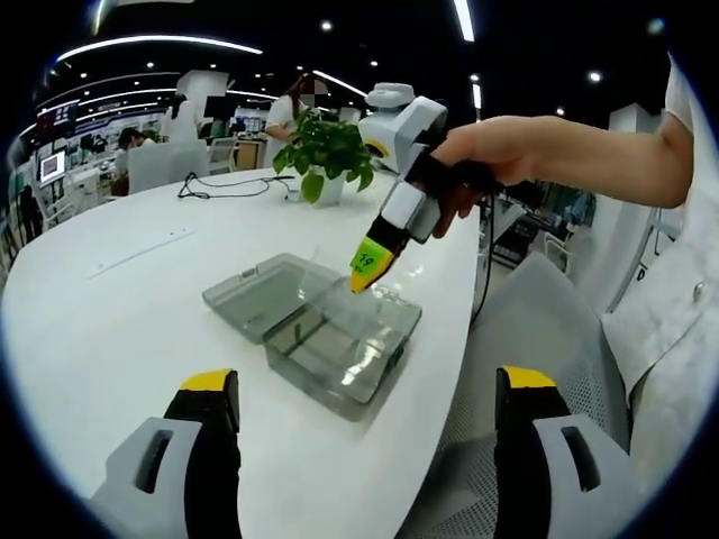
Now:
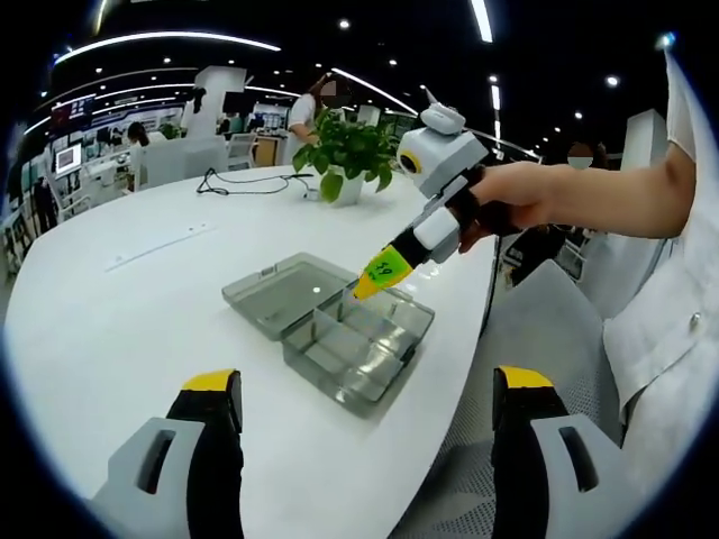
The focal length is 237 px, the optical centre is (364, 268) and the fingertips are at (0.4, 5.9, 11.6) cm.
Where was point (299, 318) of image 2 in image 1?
[282, 320]
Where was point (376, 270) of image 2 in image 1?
[360, 262]
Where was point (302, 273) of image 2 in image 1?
[284, 274]
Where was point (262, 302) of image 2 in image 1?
[243, 305]
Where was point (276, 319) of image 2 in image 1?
[258, 322]
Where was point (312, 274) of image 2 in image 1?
[295, 275]
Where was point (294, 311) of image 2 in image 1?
[277, 313]
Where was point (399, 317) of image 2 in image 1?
[385, 315]
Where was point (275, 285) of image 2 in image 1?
[257, 287]
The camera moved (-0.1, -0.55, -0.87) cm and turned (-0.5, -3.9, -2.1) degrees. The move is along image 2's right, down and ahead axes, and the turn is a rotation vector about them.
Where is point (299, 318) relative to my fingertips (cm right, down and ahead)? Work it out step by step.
Match in image 1: (282, 320)
Lens distortion: small
Corrected for the turn = (282, 320) rotated by (0.5, 3.9, 2.1) degrees = (298, 314)
Parallax in y = 314 − 318 = -4 px, too small to triangulate
Depth by eye ≈ 24.8 cm
Right of the camera ≈ -7.1 cm
Down from the camera ≈ 5.5 cm
Offset = (right, down, depth) − fingertips = (-7.1, 5.5, 24.8) − (0.4, 5.9, 11.6) = (-7.5, -0.4, 13.2) cm
Would the fingertips close on that exact spot? no
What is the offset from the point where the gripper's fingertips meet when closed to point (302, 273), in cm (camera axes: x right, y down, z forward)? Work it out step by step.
Match in image 1: (284, 274)
Lens distortion: small
Corrected for the turn = (284, 274) rotated by (0.5, 3.9, 2.1) degrees = (301, 269)
Parallax in y = 269 − 273 = -4 px, too small to triangulate
Depth by eye ≈ 35.2 cm
Right of the camera ≈ -9.4 cm
Down from the camera ≈ 0.8 cm
Offset = (right, down, depth) − fingertips = (-9.4, 0.8, 35.2) − (0.4, 5.9, 11.6) = (-9.8, -5.1, 23.6) cm
Would the fingertips close on that exact spot? no
